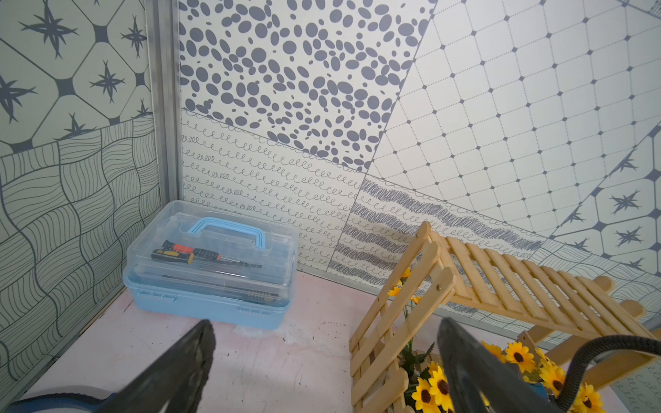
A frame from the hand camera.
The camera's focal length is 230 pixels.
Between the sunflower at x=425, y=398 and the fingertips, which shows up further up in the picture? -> The fingertips
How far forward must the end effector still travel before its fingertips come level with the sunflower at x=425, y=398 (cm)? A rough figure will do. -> 10 centimetres
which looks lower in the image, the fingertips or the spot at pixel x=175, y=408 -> The spot at pixel x=175, y=408
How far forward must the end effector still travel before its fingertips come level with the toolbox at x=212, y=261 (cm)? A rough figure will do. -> 25 centimetres
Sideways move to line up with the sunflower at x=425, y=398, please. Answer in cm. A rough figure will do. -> Right 13 centimetres
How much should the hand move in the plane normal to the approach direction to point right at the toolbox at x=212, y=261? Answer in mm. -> Left 197 millimetres, then down 180 millimetres
